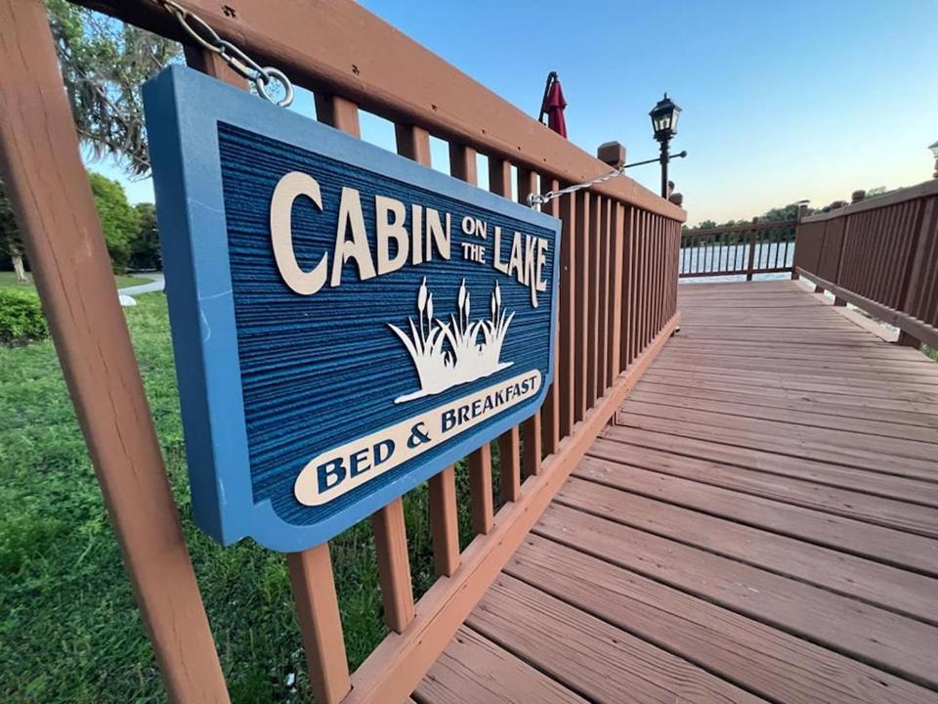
### What is the maximum extent of the wooden baluster at (394, 511), in cm?
Roughly 93.3 cm.

### Would the blue hanging sign go between two walls 200 cm apart? Reply YES or NO.
YES

### depth from camera for the wooden baluster at (394, 511)
Use cm.
Estimated at 83.0 cm.

